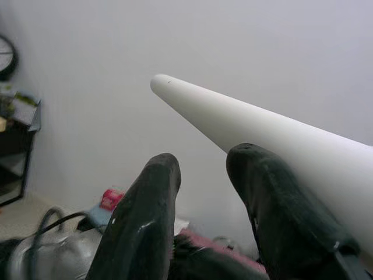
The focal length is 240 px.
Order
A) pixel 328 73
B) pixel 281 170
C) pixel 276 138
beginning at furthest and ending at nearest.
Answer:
pixel 328 73, pixel 276 138, pixel 281 170

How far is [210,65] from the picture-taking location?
840 millimetres

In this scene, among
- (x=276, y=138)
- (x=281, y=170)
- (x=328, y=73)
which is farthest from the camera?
(x=328, y=73)

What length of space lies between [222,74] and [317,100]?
1.108 feet

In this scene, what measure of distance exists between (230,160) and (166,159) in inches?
1.04

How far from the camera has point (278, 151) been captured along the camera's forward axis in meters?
0.095

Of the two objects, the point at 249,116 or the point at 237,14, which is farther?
the point at 237,14

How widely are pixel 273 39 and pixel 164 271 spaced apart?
868mm

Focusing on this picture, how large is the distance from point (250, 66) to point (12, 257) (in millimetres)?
792

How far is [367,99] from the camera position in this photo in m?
0.774

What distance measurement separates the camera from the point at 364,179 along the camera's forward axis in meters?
0.070

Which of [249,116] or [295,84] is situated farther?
[295,84]

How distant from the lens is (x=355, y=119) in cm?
79.4

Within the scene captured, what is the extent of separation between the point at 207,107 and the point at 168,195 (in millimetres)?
82

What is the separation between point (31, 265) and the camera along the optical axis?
22.2 cm

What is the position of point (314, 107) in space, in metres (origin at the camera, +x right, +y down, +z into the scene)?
(0.443, -0.103, 0.808)

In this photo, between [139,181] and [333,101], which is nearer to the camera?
[139,181]

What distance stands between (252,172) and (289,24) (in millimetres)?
858

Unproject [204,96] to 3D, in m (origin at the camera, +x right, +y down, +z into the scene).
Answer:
(0.011, -0.026, 0.151)

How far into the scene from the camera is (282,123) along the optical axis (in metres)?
0.103

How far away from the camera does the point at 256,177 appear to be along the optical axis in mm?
75

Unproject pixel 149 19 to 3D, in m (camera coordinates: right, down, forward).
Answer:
(-0.134, -0.425, 0.851)

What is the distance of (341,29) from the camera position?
2.497ft
